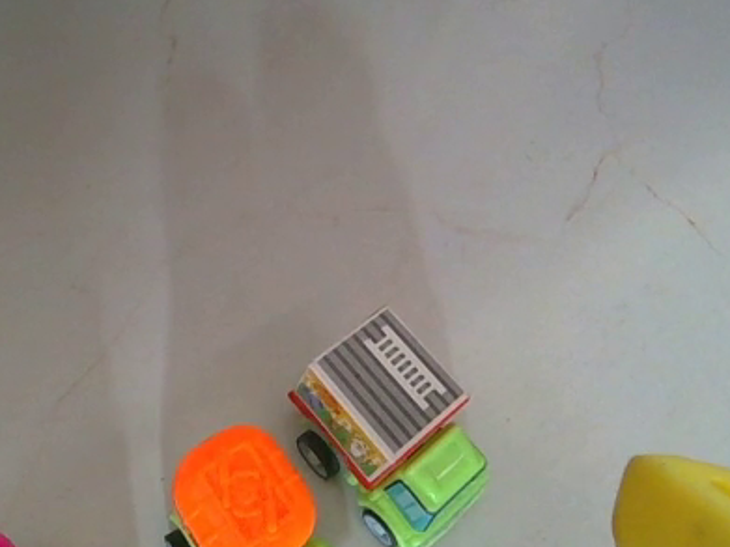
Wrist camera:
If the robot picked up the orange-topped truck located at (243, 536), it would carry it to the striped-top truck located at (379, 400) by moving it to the right in the frame.
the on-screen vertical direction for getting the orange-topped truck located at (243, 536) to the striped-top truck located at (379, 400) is up
